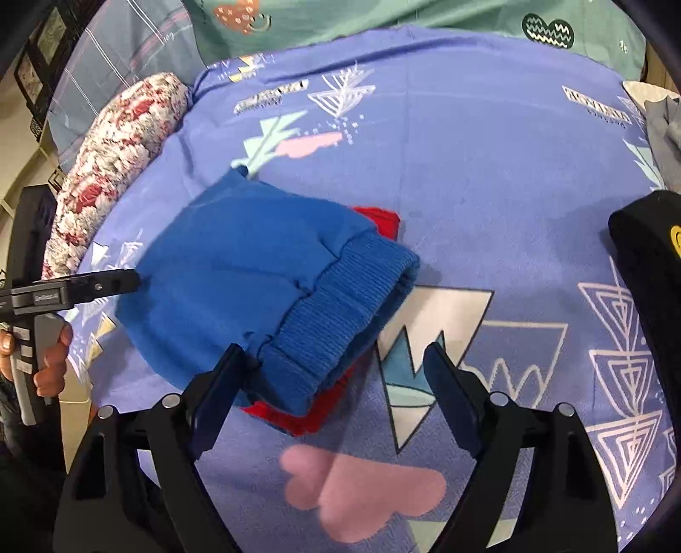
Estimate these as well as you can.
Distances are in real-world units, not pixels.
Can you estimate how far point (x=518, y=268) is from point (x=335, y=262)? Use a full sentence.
Taking depth into account, point (x=335, y=262) and point (x=518, y=268) are 13.1 cm apart.
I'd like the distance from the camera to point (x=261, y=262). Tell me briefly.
Point (x=261, y=262) has a depth from the camera of 14.4 cm.
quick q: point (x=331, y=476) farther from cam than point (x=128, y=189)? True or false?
false
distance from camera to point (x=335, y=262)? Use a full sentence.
In this image, the depth of point (x=335, y=262) is roughly 13.0 cm.
